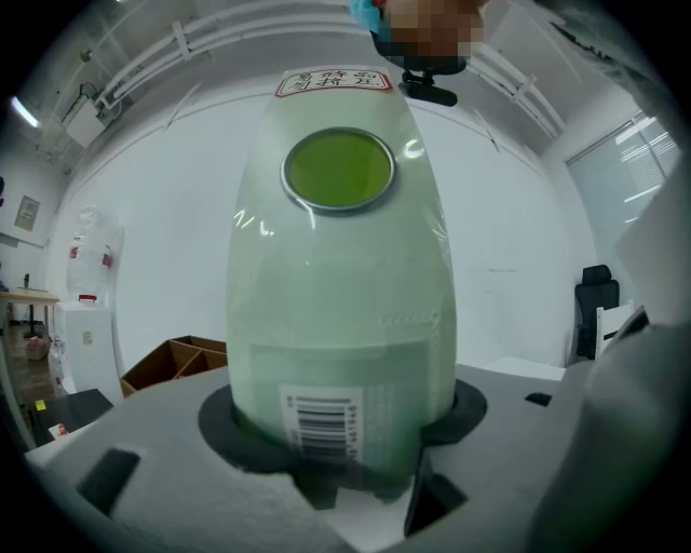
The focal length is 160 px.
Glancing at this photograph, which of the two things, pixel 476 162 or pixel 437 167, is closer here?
pixel 437 167

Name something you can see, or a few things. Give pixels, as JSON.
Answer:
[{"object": "office chair", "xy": [594, 304]}]

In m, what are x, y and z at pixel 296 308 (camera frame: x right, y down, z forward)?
(-0.020, 0.013, 0.062)

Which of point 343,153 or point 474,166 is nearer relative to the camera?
point 343,153

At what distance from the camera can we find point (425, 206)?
67 millimetres

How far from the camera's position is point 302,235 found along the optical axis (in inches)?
2.54

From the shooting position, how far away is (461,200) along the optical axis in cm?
63.7

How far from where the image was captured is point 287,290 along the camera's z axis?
0.06m

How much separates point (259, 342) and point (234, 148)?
0.91 meters

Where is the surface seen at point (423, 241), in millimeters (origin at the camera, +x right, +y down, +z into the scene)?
(33, -14, 65)

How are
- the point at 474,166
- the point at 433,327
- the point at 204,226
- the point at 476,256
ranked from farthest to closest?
the point at 474,166 > the point at 476,256 > the point at 204,226 > the point at 433,327

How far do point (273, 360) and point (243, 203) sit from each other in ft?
0.24

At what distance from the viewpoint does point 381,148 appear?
70mm

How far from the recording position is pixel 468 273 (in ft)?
1.91

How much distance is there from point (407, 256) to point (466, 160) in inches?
44.91

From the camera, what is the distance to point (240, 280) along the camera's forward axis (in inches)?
2.52

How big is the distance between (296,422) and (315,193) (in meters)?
0.10

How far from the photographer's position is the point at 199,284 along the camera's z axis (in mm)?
458
